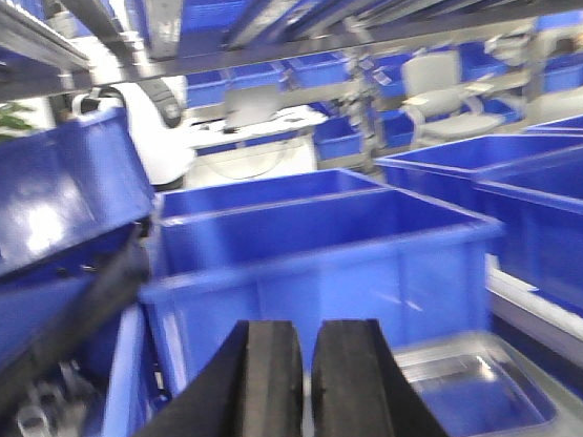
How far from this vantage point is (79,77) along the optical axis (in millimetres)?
1053

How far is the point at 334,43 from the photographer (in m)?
1.182

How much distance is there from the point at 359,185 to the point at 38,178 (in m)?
0.640

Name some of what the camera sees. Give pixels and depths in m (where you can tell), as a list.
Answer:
- blurred silver tray (497,393): 0.592 m
- white chair (440,90)

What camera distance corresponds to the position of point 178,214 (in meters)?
1.220

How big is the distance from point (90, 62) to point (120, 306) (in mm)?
639

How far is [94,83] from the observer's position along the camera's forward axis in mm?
1061

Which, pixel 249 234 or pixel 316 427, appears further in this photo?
pixel 249 234

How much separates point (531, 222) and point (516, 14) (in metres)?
0.683

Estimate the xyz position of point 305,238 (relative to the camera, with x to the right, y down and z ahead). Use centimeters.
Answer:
(2.7, 4.0, 102.1)

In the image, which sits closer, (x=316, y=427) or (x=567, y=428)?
(x=316, y=427)

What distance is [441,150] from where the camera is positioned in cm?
134.7

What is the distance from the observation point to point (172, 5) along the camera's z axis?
0.626m

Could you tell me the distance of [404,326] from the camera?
0.727 m

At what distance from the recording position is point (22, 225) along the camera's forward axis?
775 millimetres

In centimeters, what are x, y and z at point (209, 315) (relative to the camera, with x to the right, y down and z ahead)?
(-10.4, 12.4, 66.8)

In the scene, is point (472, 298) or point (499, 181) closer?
point (472, 298)

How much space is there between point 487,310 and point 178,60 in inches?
30.98
